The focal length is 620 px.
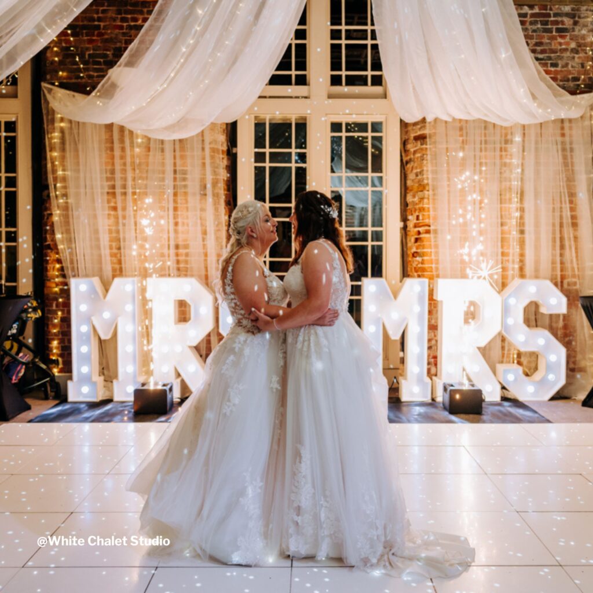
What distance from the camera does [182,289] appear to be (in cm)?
521

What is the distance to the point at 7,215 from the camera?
228 inches

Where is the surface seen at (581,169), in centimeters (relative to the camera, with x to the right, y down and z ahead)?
(254, -113, 553)

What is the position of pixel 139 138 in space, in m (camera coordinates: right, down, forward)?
(-1.38, -1.39, 5.47)

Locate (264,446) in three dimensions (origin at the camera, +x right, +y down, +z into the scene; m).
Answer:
(-0.13, 0.63, 2.61)

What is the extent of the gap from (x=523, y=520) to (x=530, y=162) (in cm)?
361

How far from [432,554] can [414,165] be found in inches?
156

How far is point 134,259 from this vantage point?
5.50 meters

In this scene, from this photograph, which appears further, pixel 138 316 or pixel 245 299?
pixel 138 316

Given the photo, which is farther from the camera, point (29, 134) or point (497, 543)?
point (29, 134)

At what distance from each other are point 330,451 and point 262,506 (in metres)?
0.36

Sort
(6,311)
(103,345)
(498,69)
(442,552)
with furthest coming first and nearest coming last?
(103,345) → (6,311) → (498,69) → (442,552)

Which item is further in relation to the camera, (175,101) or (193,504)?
(175,101)

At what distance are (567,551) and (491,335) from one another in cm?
283

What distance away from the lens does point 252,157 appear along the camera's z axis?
580 centimetres

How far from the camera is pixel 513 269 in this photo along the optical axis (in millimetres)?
5574

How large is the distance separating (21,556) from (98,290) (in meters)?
2.93

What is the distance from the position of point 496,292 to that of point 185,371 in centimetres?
271

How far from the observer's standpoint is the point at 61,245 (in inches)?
217

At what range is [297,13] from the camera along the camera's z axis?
10.7ft

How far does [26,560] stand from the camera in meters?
2.53

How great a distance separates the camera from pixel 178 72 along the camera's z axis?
373 centimetres

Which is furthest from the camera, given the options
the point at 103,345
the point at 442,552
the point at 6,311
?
the point at 103,345
